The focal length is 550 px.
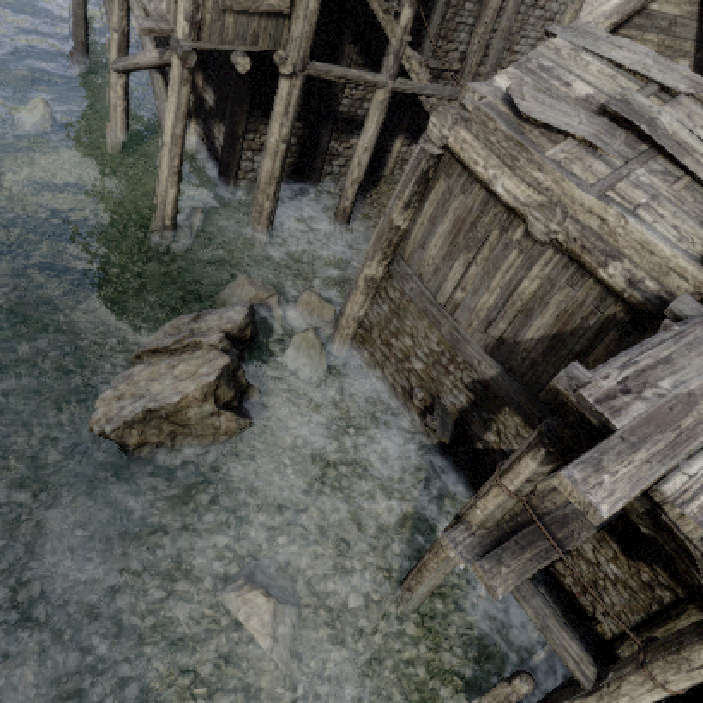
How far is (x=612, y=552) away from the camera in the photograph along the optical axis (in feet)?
24.9

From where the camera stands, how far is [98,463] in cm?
912

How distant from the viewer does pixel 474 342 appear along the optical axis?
29.4 feet

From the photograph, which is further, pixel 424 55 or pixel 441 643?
pixel 424 55

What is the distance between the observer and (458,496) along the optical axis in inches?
390

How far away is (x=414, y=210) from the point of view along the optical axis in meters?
9.62

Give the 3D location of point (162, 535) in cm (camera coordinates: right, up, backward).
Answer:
(-290, -287, -845)

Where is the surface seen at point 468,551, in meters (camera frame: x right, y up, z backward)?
(1.41, -2.39, -6.34)

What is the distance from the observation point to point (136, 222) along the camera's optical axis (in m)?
14.1

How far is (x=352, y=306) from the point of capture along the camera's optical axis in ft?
36.6

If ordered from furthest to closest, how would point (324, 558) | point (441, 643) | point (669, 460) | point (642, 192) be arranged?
point (324, 558) → point (441, 643) → point (642, 192) → point (669, 460)

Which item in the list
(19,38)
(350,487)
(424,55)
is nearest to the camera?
(350,487)

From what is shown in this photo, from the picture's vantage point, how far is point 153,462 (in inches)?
367

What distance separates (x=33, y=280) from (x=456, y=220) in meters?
8.82

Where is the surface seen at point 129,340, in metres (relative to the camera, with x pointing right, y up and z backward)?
(-4.39, 0.18, -11.21)

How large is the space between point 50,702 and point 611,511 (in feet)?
22.8

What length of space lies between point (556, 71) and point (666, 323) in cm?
484

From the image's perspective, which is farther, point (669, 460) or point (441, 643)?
point (441, 643)

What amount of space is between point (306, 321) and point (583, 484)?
8.71 metres

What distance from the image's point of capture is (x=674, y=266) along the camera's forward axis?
628 centimetres

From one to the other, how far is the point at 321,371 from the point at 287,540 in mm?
3659

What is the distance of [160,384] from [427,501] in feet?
16.4

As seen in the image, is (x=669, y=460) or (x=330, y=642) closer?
(x=669, y=460)
